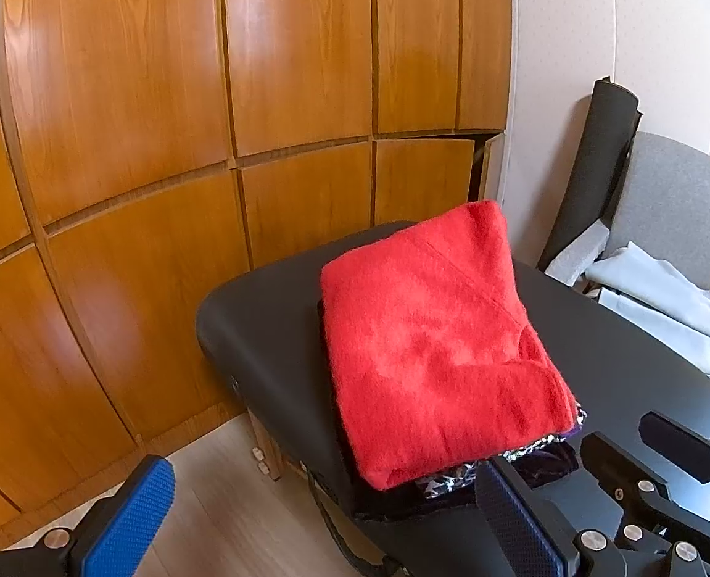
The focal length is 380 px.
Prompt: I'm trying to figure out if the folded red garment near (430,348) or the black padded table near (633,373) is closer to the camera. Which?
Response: folded red garment

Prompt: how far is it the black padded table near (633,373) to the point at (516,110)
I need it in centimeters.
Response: 126.7

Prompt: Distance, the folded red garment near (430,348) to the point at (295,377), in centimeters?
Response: 18.2

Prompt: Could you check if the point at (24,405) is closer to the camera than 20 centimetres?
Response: no

